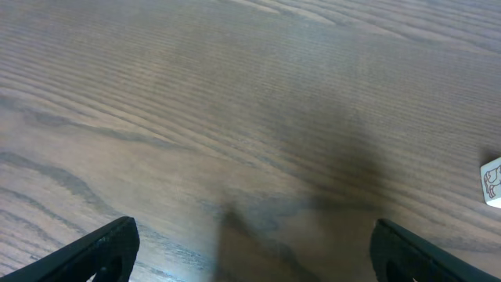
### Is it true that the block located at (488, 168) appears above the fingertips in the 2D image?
Yes.

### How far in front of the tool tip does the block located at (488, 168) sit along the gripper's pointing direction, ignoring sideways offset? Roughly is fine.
Approx. 8 centimeters.

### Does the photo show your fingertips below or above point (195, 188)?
Below.

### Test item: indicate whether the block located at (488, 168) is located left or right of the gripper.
Right.

